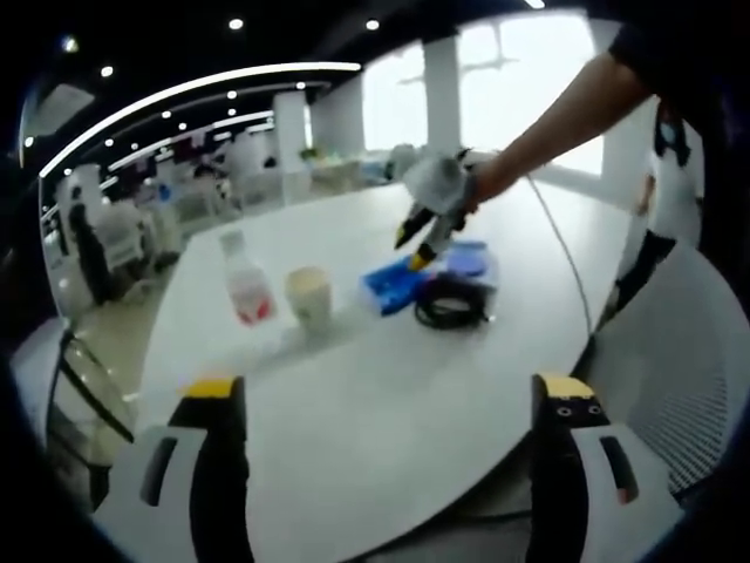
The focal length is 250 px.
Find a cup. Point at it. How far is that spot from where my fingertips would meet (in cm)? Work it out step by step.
Where the fingertips would meet: pixel (380, 371), depth ≈ 12.4 cm
Cup: pixel (308, 286), depth ≈ 32.3 cm
Ahead = object depth - fingertip depth = 32.3 - 12.4 = 19.9 cm
Right of the fingertips ≈ -9.9 cm
Down from the fingertips ≈ -3.6 cm
Total distance = √(ahead² + right² + down²) = √(19.9² + (-9.9)² + (-3.6)²) = 22.5 cm
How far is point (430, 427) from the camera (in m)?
0.216
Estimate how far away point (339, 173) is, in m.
3.511
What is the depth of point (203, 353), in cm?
30.1
